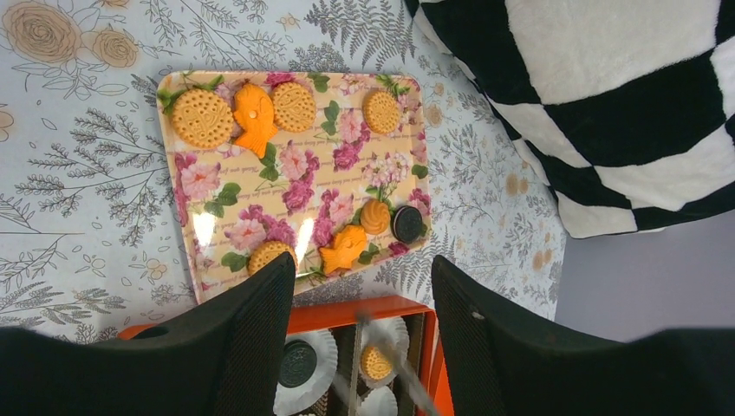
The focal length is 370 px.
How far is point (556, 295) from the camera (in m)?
0.79
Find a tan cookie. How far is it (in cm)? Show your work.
Location: (203, 120)
Opposite edges: (196, 145), (209, 91)
Span in pixels = sqrt((209 - 196)^2 + (145 - 91)^2) = 56 px
Actual span ≈ 4.6 cm
Depth = focal length * actual span / span in pixels = 370 * 4.6 / 56 = 30.4 cm
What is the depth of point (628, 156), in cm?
48.1
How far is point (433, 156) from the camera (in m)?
0.51
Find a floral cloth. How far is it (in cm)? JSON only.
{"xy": [95, 273], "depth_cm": 28.1}
